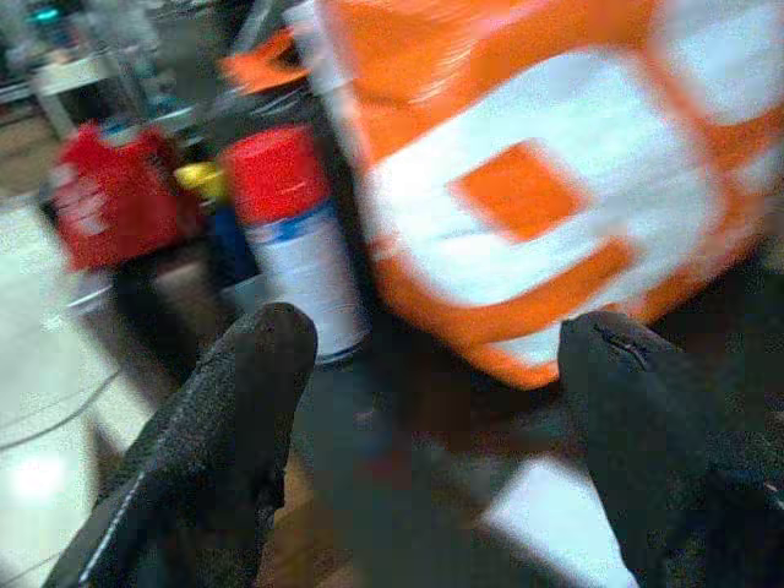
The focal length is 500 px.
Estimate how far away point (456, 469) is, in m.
0.350
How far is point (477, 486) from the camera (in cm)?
33.6
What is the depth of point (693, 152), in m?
0.305
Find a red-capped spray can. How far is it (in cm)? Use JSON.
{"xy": [278, 180], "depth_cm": 33.7}
